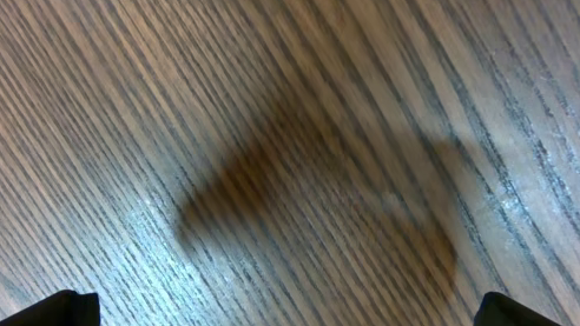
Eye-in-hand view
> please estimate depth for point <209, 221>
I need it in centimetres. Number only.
11.7
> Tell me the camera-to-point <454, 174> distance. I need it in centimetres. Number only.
10.7
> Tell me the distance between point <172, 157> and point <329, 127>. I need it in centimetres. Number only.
4.8
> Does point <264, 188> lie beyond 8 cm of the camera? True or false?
true
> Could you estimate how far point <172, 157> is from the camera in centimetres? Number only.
11.5
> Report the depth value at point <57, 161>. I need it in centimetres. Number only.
11.9
